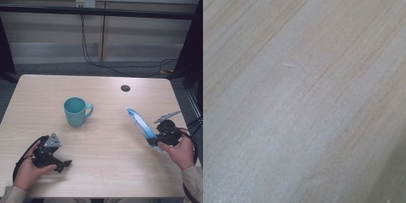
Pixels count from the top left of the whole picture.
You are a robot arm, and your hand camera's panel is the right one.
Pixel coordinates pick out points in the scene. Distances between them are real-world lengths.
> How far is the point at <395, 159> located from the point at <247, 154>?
The 3D distance between the point at <395, 159> and the point at <247, 154> comes to 5 centimetres.
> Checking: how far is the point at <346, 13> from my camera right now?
The camera sees the point at <346, 13> at a depth of 13 centimetres.
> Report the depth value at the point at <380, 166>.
The z-distance from the camera to the point at <380, 166> is 10 centimetres.
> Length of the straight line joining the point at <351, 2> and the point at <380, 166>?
The real-world distance between the point at <351, 2> and the point at <380, 166> is approximately 7 centimetres.
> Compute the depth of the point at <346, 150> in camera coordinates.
The z-distance from the camera to the point at <346, 150> is 10 centimetres.
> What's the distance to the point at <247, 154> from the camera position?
From where the picture was taken, the point at <247, 154> is about 10 centimetres away.
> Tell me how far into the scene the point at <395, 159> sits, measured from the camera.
The point at <395, 159> lies at roughly 10 centimetres from the camera.
